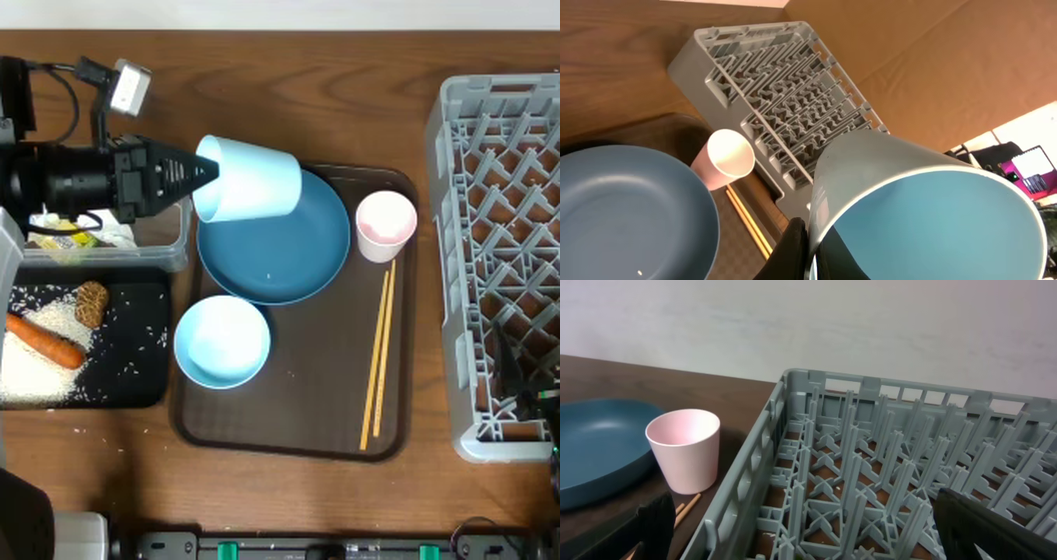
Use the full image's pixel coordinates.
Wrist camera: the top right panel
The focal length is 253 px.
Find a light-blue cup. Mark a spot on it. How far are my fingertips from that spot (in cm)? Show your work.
Where the fingertips would meet: pixel (808, 230), depth ~ 9.5 cm
Light-blue cup: pixel (925, 210), depth ~ 13.1 cm
Forward = object depth - fingertip depth = 13.1 - 9.5 = 3.6 cm
Right of the fingertips ~ 6.1 cm
Down from the fingertips ~ 0.3 cm
Distance = sqrt(forward**2 + right**2 + down**2) = sqrt(3.6**2 + 6.1**2 + 0.3**2) = 7.1 cm
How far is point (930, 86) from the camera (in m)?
0.880
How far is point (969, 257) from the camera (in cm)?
10.5
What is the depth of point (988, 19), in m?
0.740
